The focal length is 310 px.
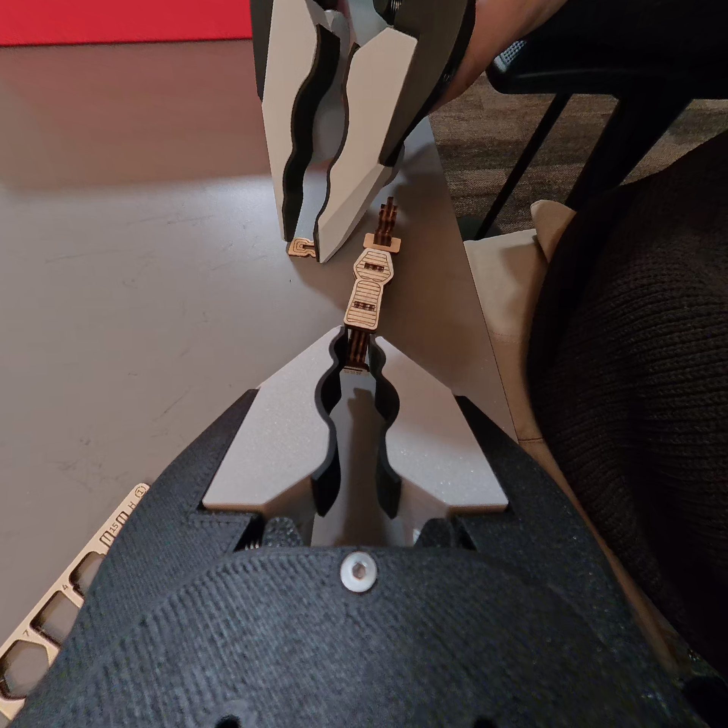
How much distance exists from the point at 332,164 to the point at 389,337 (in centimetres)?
9.0

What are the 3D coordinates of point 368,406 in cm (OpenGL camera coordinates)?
(0.3, -2.3, -16.5)

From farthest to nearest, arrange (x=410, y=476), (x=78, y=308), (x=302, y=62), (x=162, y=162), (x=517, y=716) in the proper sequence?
(x=162, y=162), (x=78, y=308), (x=302, y=62), (x=410, y=476), (x=517, y=716)

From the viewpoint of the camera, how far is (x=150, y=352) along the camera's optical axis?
0.17 m

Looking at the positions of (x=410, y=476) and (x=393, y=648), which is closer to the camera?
(x=393, y=648)

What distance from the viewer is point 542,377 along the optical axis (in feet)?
0.73

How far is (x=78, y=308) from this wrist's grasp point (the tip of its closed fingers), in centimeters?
16.3

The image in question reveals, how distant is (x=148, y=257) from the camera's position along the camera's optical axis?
0.18 meters

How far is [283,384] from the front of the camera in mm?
98

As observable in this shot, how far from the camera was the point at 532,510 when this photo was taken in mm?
63

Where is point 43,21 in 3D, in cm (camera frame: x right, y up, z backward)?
(-22.4, 23.8, -21.3)

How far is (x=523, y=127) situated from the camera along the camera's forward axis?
1.24m

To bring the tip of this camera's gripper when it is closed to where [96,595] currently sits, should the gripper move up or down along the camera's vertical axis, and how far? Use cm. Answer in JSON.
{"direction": "down", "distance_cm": 5.3}

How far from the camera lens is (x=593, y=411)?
0.20 m

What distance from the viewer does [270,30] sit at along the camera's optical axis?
131mm

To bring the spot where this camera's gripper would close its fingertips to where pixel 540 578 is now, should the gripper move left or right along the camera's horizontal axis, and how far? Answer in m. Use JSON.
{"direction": "right", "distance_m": 0.030}

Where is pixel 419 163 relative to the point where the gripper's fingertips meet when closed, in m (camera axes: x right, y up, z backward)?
(0.039, 0.126, -0.062)

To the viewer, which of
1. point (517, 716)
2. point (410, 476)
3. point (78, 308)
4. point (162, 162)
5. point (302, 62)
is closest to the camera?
point (517, 716)

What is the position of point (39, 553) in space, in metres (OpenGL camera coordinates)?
(-0.147, -0.086, -0.138)

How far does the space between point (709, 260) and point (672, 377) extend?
65mm

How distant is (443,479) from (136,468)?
0.15m

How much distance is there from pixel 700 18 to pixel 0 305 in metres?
0.46

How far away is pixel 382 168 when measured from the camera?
0.450 feet

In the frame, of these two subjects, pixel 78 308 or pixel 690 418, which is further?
pixel 78 308

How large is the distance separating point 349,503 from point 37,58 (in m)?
0.38

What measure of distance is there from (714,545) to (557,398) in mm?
98

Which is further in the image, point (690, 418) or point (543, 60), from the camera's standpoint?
point (543, 60)
